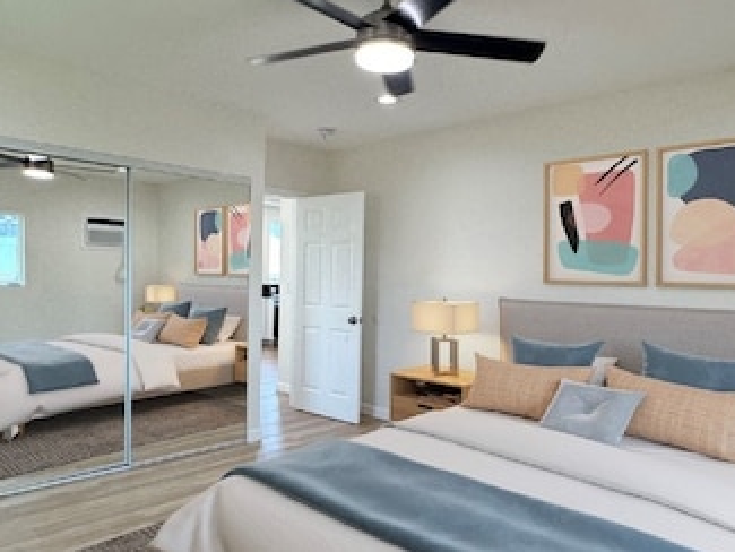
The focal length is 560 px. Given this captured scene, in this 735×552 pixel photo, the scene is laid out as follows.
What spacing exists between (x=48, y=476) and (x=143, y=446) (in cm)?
71

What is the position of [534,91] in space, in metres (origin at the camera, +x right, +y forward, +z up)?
(1.13, 3.86, 1.23)

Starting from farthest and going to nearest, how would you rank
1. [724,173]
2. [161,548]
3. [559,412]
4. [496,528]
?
[724,173] → [559,412] → [161,548] → [496,528]

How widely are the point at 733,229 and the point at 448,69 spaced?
1949 mm

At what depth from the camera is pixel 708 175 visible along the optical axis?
11.3 ft

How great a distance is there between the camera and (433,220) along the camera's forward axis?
16.0 feet

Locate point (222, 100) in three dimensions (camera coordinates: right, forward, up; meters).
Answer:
(-1.06, 4.16, 1.26)

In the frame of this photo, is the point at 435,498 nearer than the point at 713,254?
Yes

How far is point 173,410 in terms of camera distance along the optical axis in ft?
14.9

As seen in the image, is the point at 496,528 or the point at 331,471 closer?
the point at 496,528

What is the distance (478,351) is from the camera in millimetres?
4507

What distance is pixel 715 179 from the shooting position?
11.2 ft

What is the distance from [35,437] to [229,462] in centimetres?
134

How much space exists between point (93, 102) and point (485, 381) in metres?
3.03

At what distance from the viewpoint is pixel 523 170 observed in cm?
430

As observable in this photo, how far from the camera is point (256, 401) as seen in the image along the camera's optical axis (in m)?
4.60

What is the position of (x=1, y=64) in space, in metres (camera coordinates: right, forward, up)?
(-2.12, 3.28, 1.21)

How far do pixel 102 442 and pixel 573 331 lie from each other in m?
3.47

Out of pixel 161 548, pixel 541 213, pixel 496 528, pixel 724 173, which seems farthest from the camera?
pixel 541 213

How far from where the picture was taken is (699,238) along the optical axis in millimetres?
3471

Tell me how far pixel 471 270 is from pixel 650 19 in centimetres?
221

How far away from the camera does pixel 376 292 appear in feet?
17.4

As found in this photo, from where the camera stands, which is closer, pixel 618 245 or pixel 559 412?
pixel 559 412
